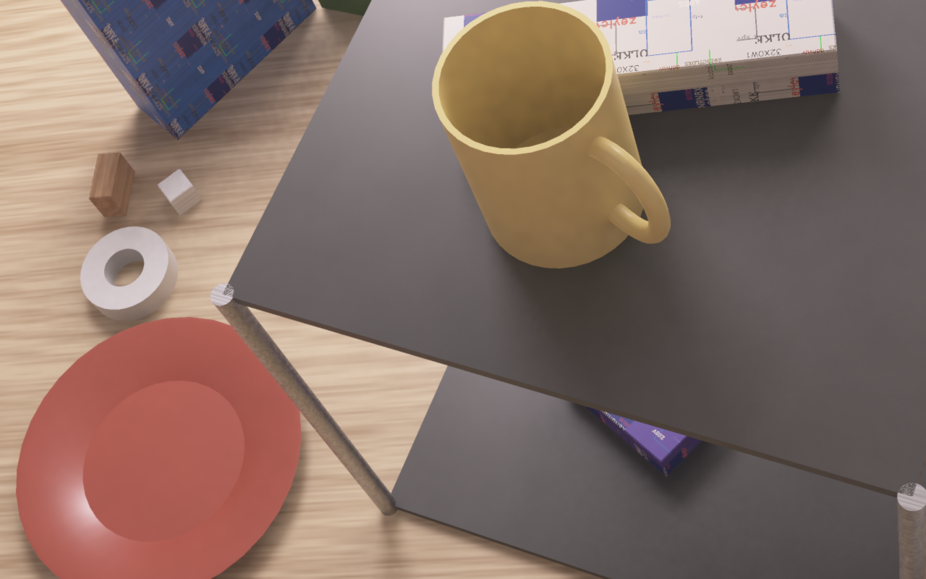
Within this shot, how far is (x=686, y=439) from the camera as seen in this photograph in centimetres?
104.8

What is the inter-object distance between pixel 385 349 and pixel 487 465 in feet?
0.401

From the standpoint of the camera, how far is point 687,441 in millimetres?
1051

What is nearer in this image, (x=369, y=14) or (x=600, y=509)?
(x=369, y=14)

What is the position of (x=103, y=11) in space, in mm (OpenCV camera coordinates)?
(-253, -196, 1163)

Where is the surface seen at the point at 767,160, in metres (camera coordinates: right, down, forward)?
(0.148, -0.063, 0.802)

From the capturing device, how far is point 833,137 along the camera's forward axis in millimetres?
799

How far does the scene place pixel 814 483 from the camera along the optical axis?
3.403 feet

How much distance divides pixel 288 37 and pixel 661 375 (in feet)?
2.127

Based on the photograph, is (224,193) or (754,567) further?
(224,193)

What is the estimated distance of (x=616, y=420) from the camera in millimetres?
1061

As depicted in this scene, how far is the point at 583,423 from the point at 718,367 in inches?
13.49

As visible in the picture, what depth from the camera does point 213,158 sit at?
4.197 ft

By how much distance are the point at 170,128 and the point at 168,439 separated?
10.17 inches

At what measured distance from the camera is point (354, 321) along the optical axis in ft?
2.673

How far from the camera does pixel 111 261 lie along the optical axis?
123.8 centimetres
